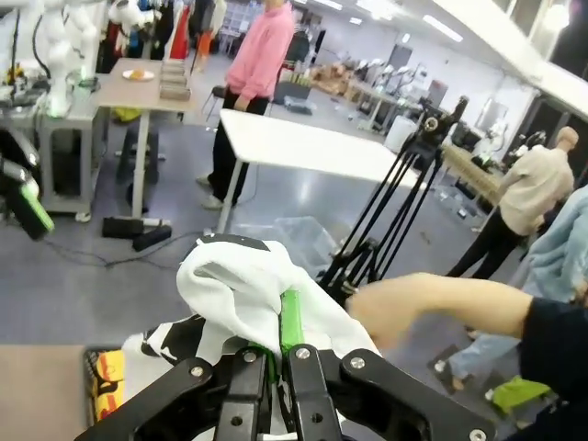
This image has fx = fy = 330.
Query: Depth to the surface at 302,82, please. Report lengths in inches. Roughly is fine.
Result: 211 in
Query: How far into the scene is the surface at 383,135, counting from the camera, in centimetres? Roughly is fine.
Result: 571 cm
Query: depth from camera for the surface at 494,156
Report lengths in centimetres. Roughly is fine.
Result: 469 cm
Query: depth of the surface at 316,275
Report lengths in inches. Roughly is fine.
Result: 83 in
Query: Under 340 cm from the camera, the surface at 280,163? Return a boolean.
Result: true
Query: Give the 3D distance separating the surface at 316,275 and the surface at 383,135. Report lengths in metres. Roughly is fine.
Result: 4.36 m
